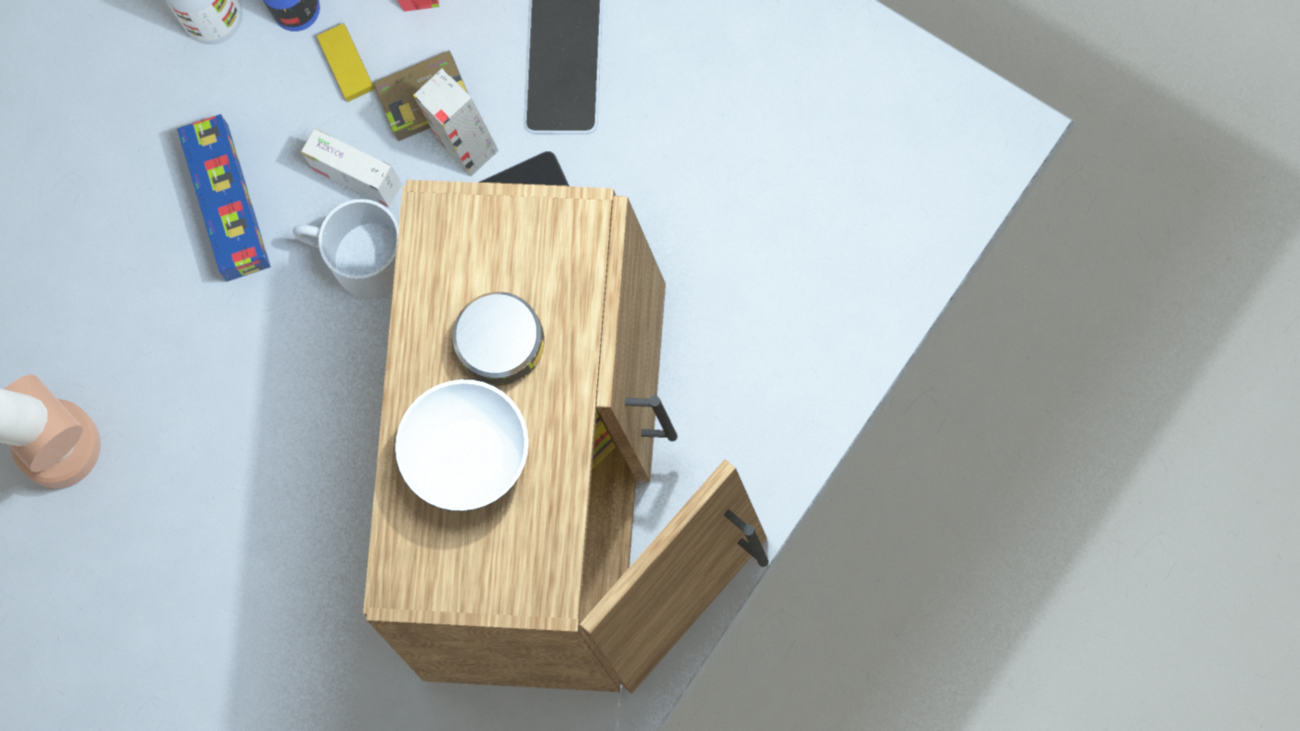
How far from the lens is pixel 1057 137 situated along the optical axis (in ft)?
15.852

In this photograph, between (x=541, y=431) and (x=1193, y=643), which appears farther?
(x=1193, y=643)

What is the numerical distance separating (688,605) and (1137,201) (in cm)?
115.4

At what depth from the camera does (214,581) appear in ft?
15.820

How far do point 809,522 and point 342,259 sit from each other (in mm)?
887

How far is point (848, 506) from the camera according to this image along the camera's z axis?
18.203 ft

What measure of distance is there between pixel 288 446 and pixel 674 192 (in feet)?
1.570

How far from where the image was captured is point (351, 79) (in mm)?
4919

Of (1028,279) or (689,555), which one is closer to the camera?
(689,555)

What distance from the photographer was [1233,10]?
18.505 feet

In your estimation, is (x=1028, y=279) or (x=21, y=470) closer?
(x=21, y=470)

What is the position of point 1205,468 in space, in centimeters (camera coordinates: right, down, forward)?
(65.3, 12.0, 551.0)

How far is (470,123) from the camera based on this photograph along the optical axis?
4772mm

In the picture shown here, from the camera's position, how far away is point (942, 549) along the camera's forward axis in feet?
18.119

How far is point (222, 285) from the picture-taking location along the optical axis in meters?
4.898

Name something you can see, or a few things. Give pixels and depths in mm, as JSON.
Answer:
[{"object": "box", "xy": [351, 167], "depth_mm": 4838}, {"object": "mug", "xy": [357, 247], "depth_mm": 4887}]

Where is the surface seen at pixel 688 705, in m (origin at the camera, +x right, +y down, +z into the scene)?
(0.045, 0.400, 5.513)

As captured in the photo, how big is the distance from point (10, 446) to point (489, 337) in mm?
588
